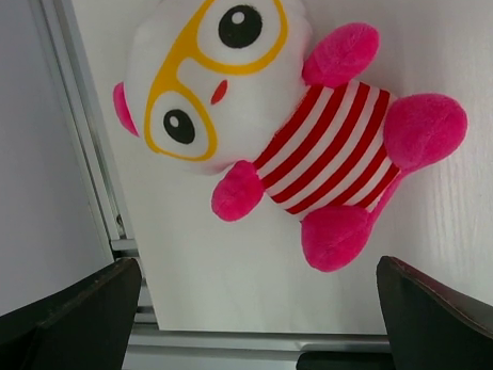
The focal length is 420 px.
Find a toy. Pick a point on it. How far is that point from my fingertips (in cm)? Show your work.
Where the fingertips would meet: at (256, 268), depth ≈ 14.9 cm
Toy: at (221, 94), depth ≈ 20.9 cm
Forward = object depth - fingertip depth = 20.9 - 14.9 = 6.0 cm
Right of the fingertips ≈ -1.7 cm
Down from the fingertips ≈ -8.0 cm
Straight-line distance = √(forward² + right² + down²) = √(6.0² + (-1.7)² + (-8.0)²) = 10.1 cm
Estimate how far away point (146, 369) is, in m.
0.405
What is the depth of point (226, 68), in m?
0.205
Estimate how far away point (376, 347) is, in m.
0.321
